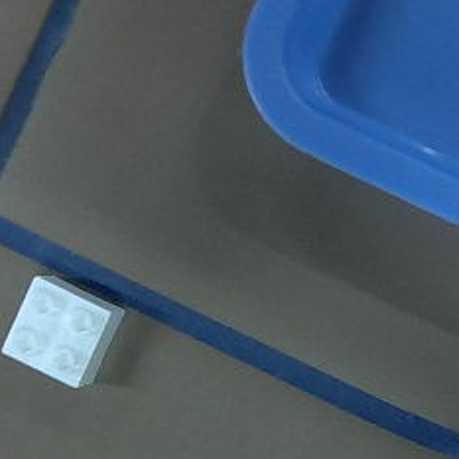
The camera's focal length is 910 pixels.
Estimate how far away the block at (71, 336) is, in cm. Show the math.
Physical span ≈ 3.2 cm
Opposite edges: (19, 312), (105, 352)
Apparent span = √((105 - 19)² + (352 - 312)²) = 95 px
Distance = focal length · physical span / apparent span = 910 · 3.2 / 95 = 30.7 cm
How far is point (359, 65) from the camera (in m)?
0.32
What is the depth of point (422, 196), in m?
0.29
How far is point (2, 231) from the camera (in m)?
0.33
